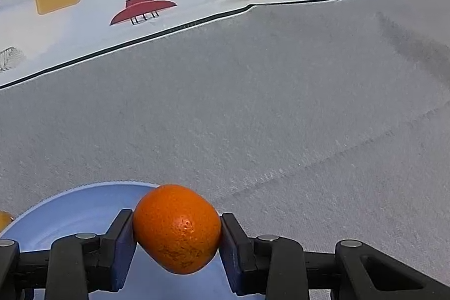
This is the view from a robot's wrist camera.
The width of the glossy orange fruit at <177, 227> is 3 centimeters.
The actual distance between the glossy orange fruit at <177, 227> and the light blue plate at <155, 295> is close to 12 centimeters.
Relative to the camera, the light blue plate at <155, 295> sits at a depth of 21 centimeters.
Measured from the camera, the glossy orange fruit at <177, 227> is 12 centimeters away.
